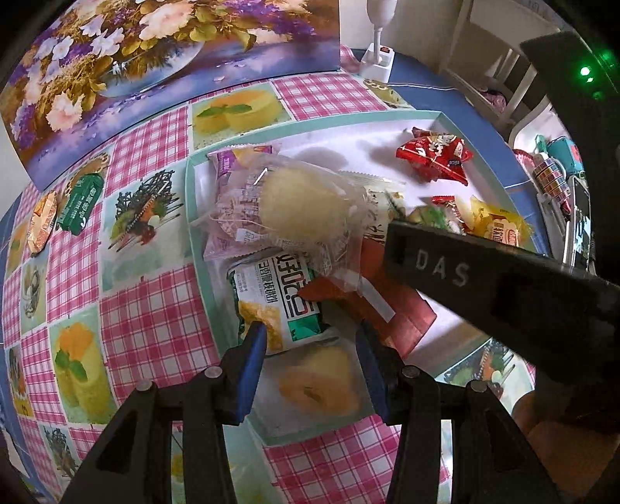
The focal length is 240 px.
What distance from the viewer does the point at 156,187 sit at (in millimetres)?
201

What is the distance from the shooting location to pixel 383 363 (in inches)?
3.16

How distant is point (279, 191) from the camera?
0.129 metres

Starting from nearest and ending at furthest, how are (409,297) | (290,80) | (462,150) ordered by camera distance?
(409,297), (462,150), (290,80)

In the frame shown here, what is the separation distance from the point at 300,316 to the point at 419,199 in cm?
15.6

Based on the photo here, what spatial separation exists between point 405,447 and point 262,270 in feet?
0.404

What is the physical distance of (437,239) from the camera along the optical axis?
0.061 meters

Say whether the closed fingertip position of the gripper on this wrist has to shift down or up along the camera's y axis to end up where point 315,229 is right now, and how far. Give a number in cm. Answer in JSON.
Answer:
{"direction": "up", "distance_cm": 5.5}

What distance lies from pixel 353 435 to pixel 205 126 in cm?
34.1

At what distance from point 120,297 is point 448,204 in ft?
1.007

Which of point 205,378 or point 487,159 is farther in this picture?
point 487,159

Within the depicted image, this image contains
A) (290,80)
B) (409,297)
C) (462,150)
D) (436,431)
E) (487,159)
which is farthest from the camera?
(290,80)

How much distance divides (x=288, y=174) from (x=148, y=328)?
0.161 m

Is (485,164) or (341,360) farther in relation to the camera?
(485,164)

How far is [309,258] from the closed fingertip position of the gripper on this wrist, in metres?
0.042

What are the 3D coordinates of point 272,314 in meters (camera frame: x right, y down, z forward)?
(-0.021, 0.028, 0.136)

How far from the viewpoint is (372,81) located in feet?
0.905

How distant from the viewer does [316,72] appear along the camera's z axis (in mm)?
278

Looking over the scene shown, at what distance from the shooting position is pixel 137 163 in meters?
0.213

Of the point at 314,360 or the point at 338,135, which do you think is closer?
the point at 314,360

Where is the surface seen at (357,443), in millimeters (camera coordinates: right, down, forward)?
(35, 128, 135)

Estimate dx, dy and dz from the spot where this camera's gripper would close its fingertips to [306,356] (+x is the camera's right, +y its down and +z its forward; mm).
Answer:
(-2, 26, 22)

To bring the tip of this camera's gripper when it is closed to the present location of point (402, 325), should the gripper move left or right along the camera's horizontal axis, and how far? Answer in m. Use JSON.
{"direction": "right", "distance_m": 0.057}

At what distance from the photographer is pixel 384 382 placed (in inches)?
2.79

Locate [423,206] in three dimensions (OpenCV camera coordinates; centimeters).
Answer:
(8.1, -4.3, 15.2)

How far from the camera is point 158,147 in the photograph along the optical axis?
220mm

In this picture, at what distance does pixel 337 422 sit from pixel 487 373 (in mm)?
142
